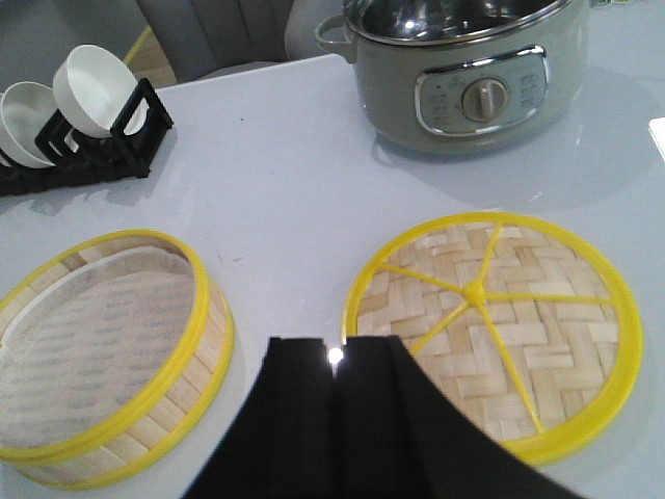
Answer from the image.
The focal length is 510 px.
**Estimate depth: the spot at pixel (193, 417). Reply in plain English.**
Approximately 416 mm.

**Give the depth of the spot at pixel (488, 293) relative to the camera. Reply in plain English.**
It's roughly 387 mm from the lens.

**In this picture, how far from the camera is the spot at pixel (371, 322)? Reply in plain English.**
Close to 418 mm.

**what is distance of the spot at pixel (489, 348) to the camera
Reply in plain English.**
About 364 mm.

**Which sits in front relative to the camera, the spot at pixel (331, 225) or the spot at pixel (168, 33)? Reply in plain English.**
The spot at pixel (331, 225) is nearer.

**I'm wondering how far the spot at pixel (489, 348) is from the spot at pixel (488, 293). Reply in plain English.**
Estimated: 44 mm.

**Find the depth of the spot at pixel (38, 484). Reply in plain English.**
Around 423 mm.

